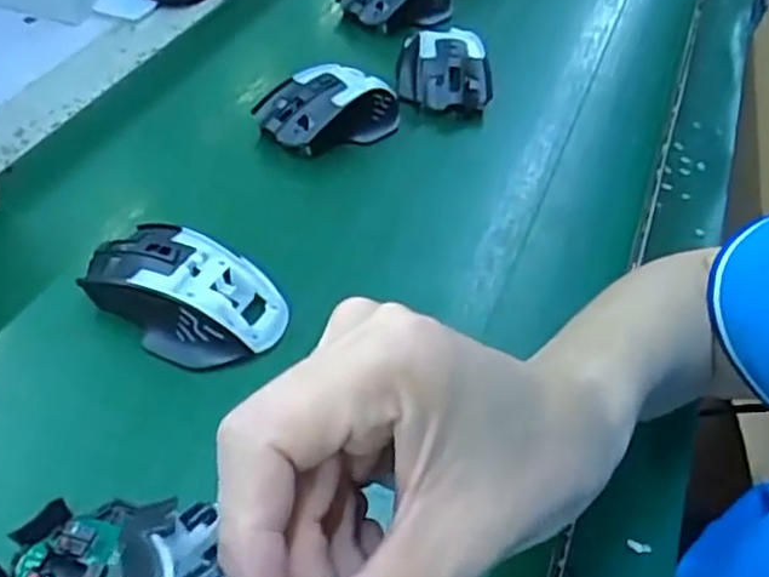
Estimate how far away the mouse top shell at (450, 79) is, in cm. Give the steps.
Edge pixels: (396, 73), (491, 73)
True size ~ 7.7 cm
Apparent size = 491 - 396 = 95 px
Focal length ~ 780 px
Distance = focal length * true size / apparent size = 780 * 7.7 / 95 = 63.2 cm
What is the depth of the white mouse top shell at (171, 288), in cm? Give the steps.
Edge pixels: (99, 247), (273, 348)
True size ~ 11.2 cm
Apparent size = sqrt((273 - 99)**2 + (348 - 247)**2) = 201 px
Distance = focal length * true size / apparent size = 780 * 11.2 / 201 = 43.5 cm
